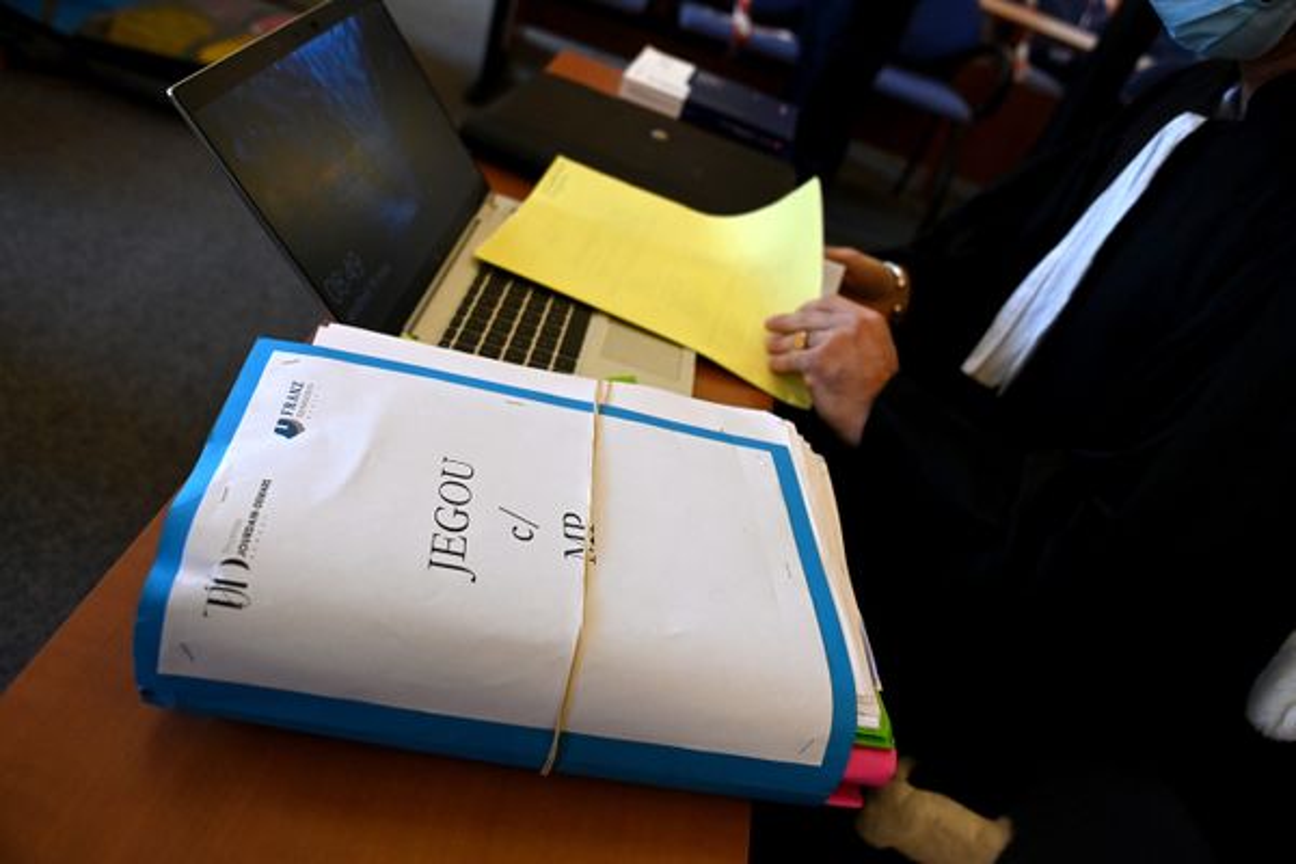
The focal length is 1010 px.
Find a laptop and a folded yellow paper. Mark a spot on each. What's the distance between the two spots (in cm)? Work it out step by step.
Laptop: pixel (625, 145), depth ≈ 84.3 cm
Folded yellow paper: pixel (672, 264), depth ≈ 69.5 cm
Gap in the image plane ≈ 12.9 cm
Depth gap = 84.3 − 69.5 = 14.8 cm
Distance = √(gap in the image plane² + depth gap²) = √(12.9² + 14.8²) = 19.6 cm
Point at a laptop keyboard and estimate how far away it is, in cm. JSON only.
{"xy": [517, 322], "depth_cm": 59.5}
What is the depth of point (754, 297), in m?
0.69
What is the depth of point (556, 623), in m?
0.37
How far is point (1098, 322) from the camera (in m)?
0.73
